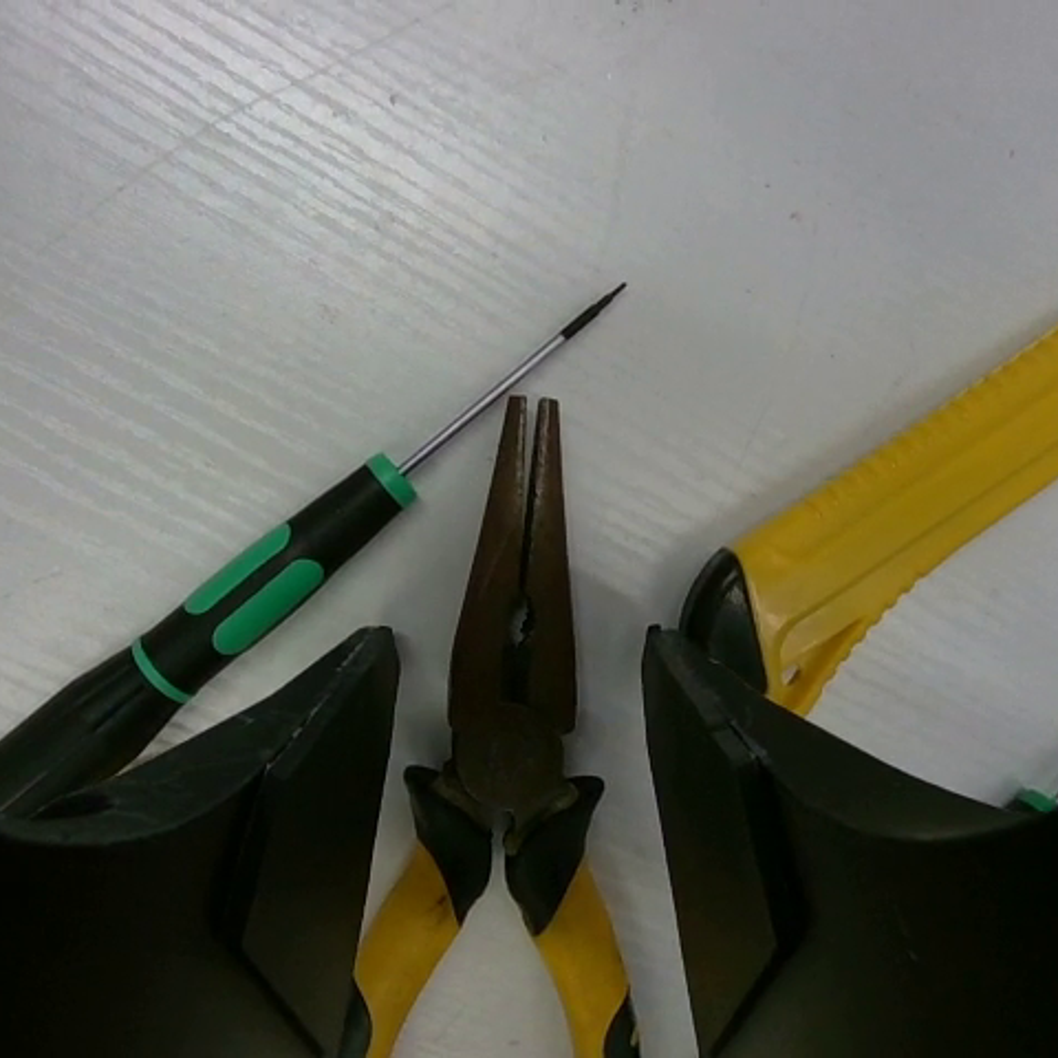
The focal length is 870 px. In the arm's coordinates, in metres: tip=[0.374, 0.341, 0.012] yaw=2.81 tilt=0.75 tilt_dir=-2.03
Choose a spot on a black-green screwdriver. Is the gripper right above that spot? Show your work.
Black-green screwdriver: pixel (254, 591)
Spot straight below the gripper: (515, 647)
Offset right in the image ~ -0.042 m
Offset up in the image ~ 0.013 m
Image right, in the arm's axes = (cos(yaw), sin(yaw)) = (cos(2.81), sin(2.81)) = (-0.946, 0.326)
Image up, in the arm's axes = (-sin(yaw), cos(yaw)) = (-0.326, -0.946)
Move = offset right * image right + offset up * image up = -0.042 * (-0.946, 0.326) + 0.013 * (-0.326, -0.946) = (0.035, -0.026) m
New position = tip + move = (0.374, 0.341) + (0.035, -0.026) = (0.409, 0.315) m
Length of the move = sqrt(0.035**2 + (-0.026)**2) = 0.044 m
Lined up (within 0.02 m)? 0.044 >= 0.02, so no
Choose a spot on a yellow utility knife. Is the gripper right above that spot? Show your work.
Yellow utility knife: pixel (986, 452)
Spot straight below the gripper: (515, 647)
Offset right in the image ~ 0.082 m
Offset up in the image ~ 0.032 m
Image right, in the arm's axes = (cos(yaw), sin(yaw)) = (cos(2.81), sin(2.81)) = (-0.946, 0.326)
Image up, in the arm's axes = (-sin(yaw), cos(yaw)) = (-0.326, -0.946)
Move = offset right * image right + offset up * image up = 0.082 * (-0.946, 0.326) + 0.032 * (-0.326, -0.946) = (-0.088, -0.004) m
New position = tip + move = (0.374, 0.341) + (-0.088, -0.004) = (0.286, 0.337) m
Length of the move = sqrt((-0.088)**2 + (-0.004)**2) = 0.088 m
Lined up (within 0.02 m)? 0.088 >= 0.02, so no
